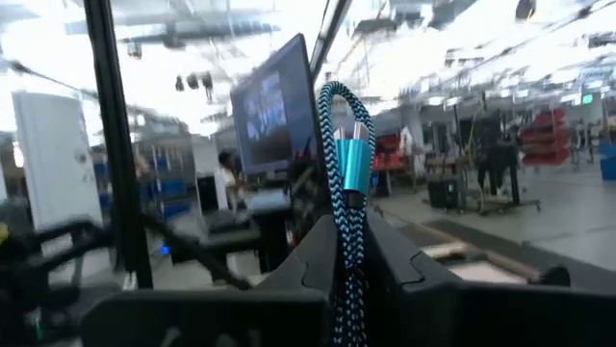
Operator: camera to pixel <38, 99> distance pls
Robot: Roughly 3.375 m.
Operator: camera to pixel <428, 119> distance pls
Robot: Roughly 5.268 m.
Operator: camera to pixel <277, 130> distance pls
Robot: Roughly 1.211 m.
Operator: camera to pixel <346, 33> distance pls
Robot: Roughly 4.649 m.
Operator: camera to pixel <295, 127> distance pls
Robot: Roughly 1.080 m.
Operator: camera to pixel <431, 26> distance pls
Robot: Roughly 4.582 m.
